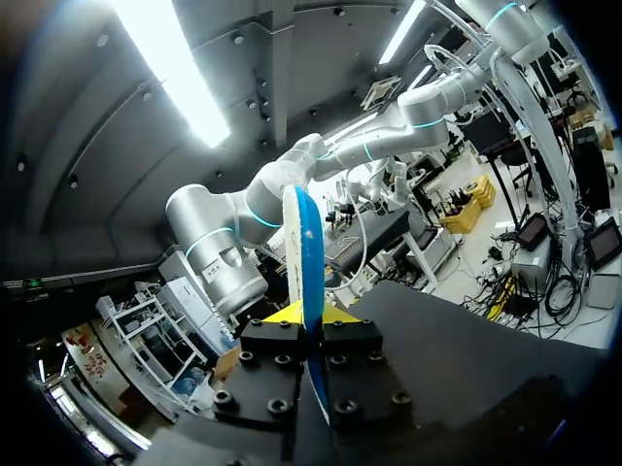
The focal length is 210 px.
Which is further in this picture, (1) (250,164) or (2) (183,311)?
(1) (250,164)

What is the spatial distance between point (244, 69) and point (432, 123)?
278.5 cm

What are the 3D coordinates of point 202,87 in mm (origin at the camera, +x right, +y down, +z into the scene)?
(-866, -1100, 1160)

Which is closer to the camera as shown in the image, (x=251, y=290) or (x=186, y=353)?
(x=251, y=290)

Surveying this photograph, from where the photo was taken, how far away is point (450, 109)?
44.4 cm

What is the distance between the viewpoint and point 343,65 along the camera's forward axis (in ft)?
10.52

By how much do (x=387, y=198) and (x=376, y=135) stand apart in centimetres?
158.1

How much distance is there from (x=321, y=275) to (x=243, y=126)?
399.8cm

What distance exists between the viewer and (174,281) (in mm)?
3467

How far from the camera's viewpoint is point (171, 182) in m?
3.18

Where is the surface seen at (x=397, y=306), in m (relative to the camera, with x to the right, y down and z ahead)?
(0.260, 0.241, 0.558)

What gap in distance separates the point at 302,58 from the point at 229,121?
1.64 metres

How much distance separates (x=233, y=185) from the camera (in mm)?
4404

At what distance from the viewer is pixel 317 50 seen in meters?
2.48

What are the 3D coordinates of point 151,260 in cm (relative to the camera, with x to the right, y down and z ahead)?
(-376.8, 77.0, 364.8)

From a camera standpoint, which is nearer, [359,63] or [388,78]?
[359,63]

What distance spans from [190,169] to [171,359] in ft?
10.98

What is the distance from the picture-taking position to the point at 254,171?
4472 millimetres

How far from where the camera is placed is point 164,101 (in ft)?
5.39

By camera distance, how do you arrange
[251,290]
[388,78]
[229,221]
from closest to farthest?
[251,290]
[229,221]
[388,78]

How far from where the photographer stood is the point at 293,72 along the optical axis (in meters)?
2.77

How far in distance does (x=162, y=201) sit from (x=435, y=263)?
4.71m

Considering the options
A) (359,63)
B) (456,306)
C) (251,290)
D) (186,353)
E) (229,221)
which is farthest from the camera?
(359,63)
